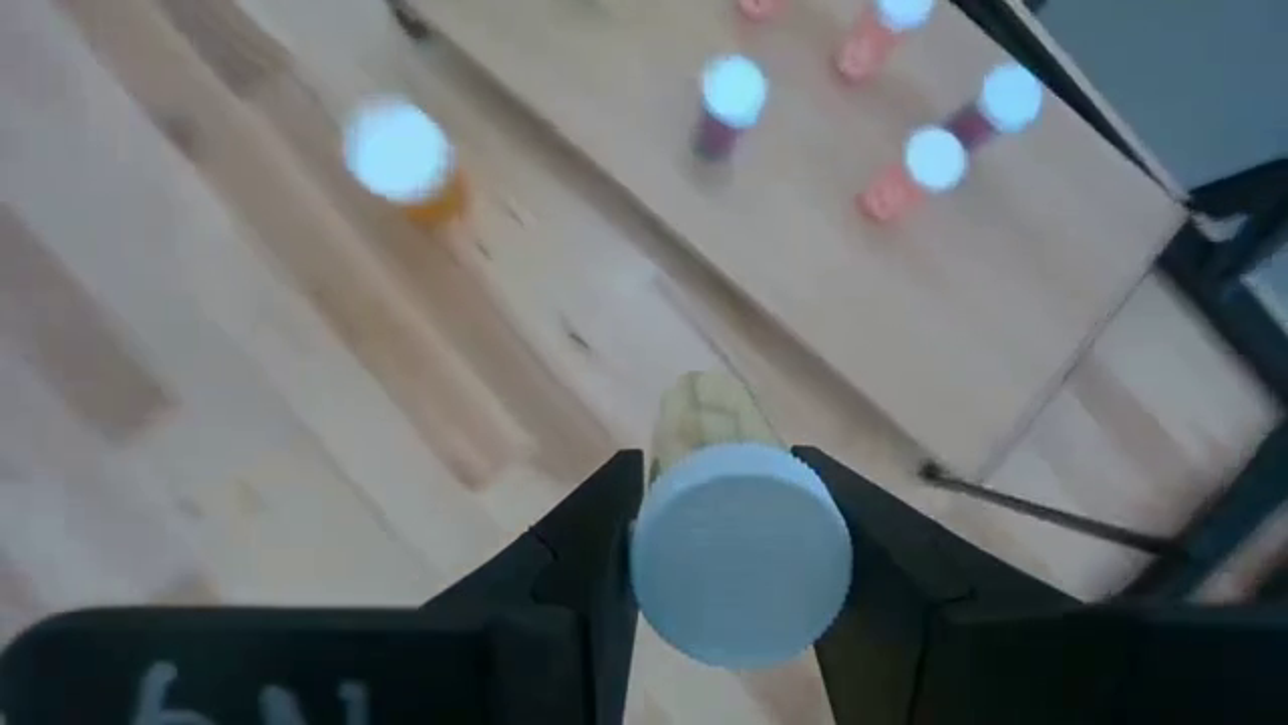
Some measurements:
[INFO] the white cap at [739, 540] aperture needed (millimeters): 27
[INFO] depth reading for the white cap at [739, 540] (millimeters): 78
